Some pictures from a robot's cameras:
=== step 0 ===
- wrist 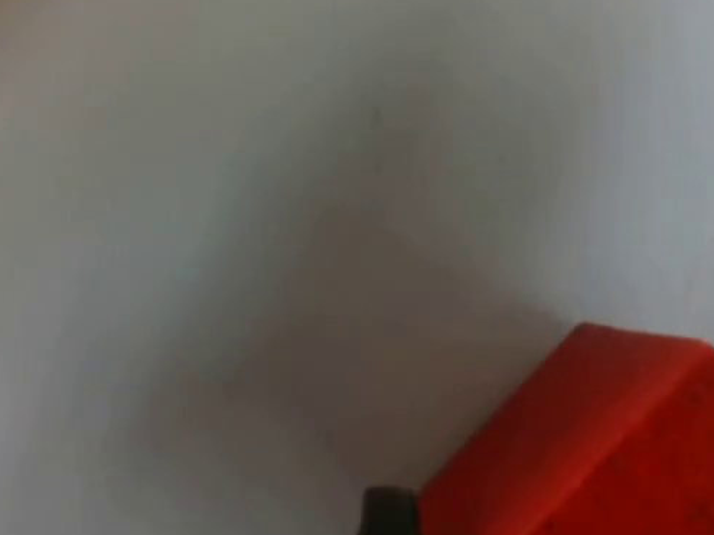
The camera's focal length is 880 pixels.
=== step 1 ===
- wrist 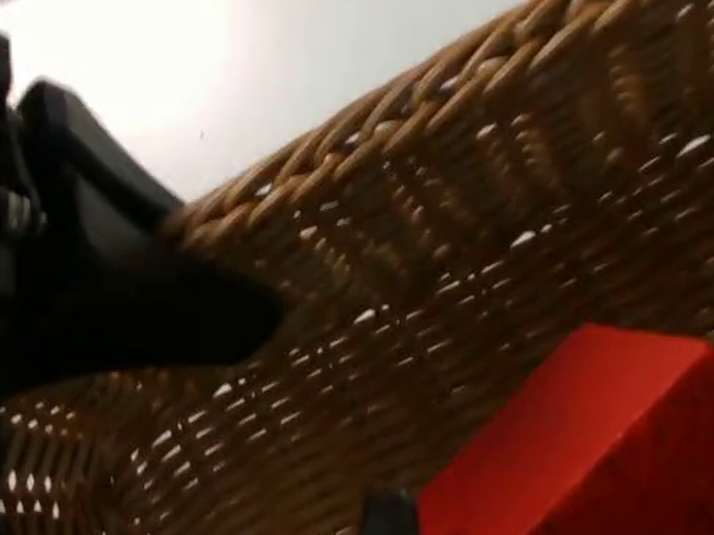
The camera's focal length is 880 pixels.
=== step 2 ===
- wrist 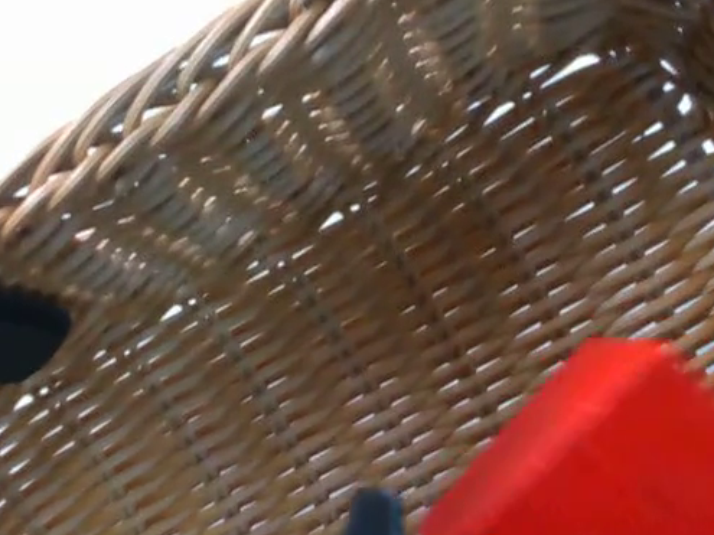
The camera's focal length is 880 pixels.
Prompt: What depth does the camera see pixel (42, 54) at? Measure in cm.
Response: 32.2 cm

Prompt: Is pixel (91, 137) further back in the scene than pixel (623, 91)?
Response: no

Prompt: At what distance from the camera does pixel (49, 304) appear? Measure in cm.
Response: 21.1 cm

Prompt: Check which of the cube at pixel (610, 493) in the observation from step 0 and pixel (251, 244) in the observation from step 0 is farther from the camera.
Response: pixel (251, 244) in the observation from step 0

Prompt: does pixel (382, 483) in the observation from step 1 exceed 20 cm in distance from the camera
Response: yes

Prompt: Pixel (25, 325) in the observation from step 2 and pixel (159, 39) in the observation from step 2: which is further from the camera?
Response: pixel (159, 39) in the observation from step 2

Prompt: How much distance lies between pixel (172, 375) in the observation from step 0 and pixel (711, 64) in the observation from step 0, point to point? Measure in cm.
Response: 11.4 cm

